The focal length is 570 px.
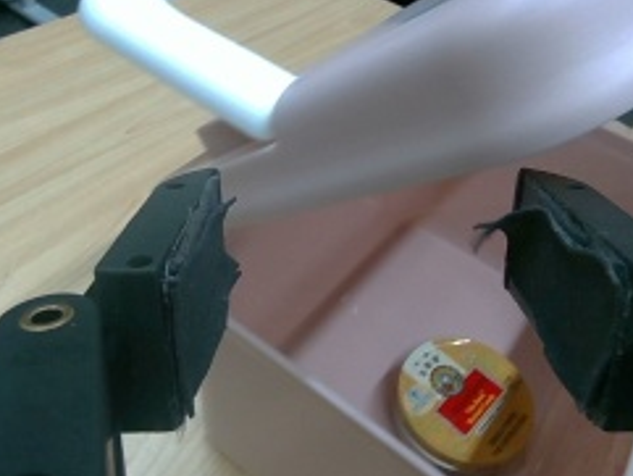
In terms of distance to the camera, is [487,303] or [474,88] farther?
[487,303]

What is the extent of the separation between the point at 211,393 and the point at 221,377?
0.02m

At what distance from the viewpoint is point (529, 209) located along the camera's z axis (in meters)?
0.10

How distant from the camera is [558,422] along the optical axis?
300mm

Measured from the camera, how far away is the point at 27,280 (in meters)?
0.34

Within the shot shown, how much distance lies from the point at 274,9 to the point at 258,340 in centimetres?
50.4

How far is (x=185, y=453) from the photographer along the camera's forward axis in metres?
0.28

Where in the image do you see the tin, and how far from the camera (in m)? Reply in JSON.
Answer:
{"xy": [466, 403], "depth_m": 0.285}

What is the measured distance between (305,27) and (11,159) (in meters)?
0.32

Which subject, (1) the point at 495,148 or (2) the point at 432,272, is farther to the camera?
(2) the point at 432,272

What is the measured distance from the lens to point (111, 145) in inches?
16.66

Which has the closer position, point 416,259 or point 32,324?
point 32,324

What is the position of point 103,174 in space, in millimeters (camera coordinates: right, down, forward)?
(-150, -45, 402)

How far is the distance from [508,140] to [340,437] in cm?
11.6

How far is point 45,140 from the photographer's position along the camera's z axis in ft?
1.37

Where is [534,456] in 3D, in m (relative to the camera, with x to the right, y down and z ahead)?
(0.111, 0.111, 0.290)

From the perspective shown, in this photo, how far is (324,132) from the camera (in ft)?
0.40

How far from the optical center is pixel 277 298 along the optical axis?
319mm
